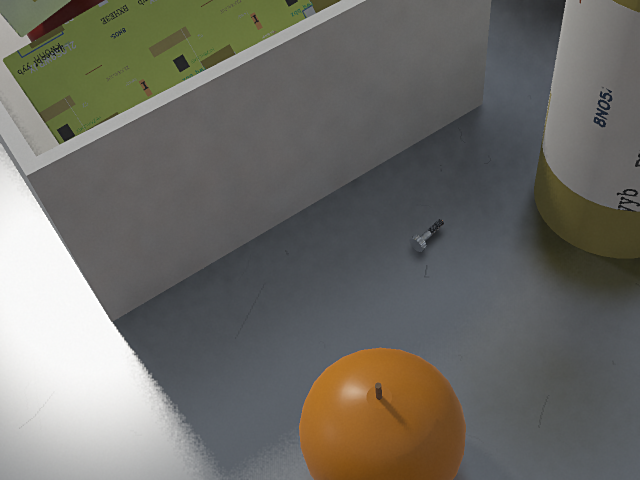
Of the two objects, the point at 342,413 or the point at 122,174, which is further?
the point at 122,174

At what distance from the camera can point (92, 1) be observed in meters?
0.526

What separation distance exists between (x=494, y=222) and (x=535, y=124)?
0.080 m

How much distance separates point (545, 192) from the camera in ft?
1.446

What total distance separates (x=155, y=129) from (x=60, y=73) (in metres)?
0.068

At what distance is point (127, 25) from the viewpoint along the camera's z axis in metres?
0.406

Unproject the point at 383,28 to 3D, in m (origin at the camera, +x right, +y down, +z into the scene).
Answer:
(0.032, -0.107, 0.415)

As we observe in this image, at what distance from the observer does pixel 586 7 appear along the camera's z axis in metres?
0.340

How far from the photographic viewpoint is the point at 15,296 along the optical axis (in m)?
0.458

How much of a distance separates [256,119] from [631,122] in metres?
0.174

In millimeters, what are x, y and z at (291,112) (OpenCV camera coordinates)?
(-14, -65, 416)

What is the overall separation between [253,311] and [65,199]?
0.392 feet

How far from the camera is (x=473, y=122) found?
504mm

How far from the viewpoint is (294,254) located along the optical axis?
45.7cm

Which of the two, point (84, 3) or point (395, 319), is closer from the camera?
point (395, 319)

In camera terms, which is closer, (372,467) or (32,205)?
(372,467)

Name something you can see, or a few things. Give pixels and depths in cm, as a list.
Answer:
- bolt (421, 239): 44.3 cm

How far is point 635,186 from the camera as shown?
1.276ft
